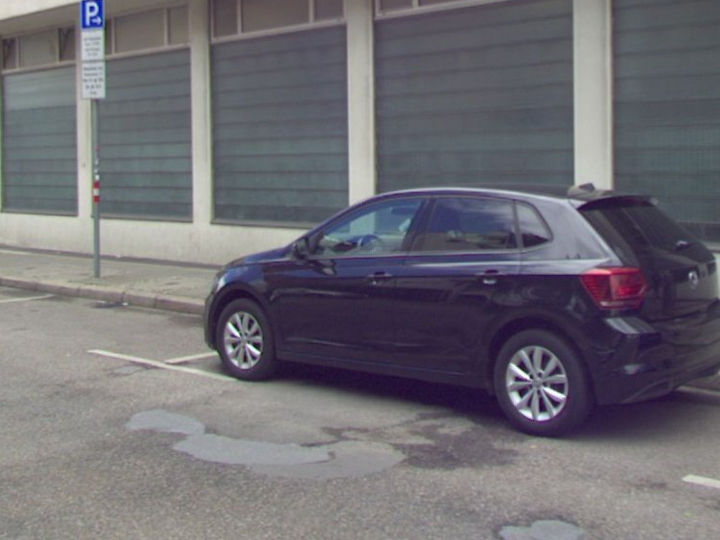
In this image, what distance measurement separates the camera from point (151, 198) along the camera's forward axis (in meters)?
15.7

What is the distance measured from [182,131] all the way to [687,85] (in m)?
8.23

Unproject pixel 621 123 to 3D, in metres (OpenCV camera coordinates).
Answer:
(2.67, -1.45, 9.53)

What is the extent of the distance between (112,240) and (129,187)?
928 millimetres

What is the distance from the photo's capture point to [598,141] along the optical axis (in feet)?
32.0

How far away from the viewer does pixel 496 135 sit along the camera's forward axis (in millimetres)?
10783

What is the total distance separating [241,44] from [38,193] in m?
6.30

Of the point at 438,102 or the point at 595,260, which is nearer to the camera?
the point at 595,260

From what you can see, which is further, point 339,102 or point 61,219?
point 61,219

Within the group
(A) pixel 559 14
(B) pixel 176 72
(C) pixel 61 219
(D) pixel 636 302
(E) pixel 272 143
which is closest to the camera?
(D) pixel 636 302

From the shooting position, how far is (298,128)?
12979 millimetres

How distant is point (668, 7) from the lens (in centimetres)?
915

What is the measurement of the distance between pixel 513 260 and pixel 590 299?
0.55 metres

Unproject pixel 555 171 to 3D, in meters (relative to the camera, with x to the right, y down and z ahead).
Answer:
(2.13, -1.04, 10.23)

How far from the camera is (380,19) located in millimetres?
11693

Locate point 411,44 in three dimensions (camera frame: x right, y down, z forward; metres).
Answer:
(0.63, -2.70, 11.48)

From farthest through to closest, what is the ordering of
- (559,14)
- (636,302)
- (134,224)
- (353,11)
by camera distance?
(134,224) → (353,11) → (559,14) → (636,302)

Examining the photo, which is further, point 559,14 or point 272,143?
point 272,143

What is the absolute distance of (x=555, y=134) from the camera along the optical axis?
33.5 ft

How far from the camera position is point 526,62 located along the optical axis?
10.3 meters

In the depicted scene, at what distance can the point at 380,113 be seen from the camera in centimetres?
1192

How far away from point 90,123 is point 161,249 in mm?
2939

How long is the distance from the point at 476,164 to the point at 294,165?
3.15m
